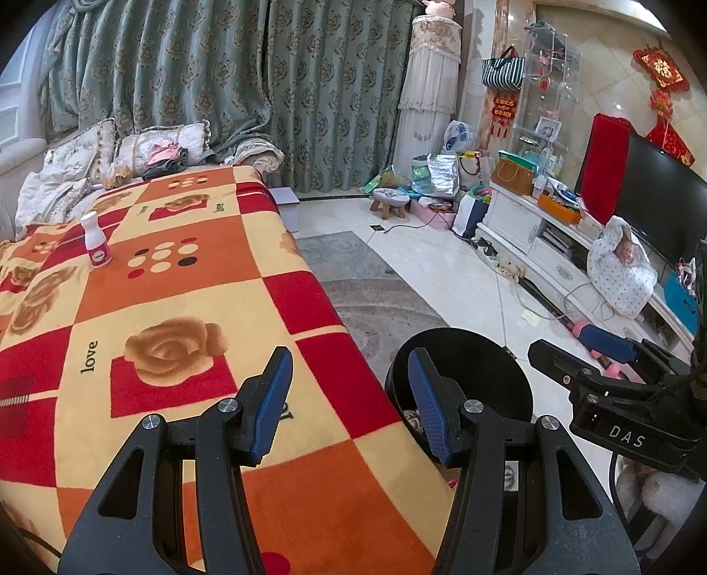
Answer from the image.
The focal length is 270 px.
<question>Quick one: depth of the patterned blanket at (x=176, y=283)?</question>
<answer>0.362 metres</answer>
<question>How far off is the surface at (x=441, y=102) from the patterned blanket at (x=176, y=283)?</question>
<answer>2.330 metres</answer>
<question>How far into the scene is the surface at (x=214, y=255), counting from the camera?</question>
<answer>0.431 metres</answer>
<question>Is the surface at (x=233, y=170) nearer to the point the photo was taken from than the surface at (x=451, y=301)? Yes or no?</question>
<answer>yes</answer>
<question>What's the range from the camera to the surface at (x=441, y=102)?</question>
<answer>1.779 metres</answer>
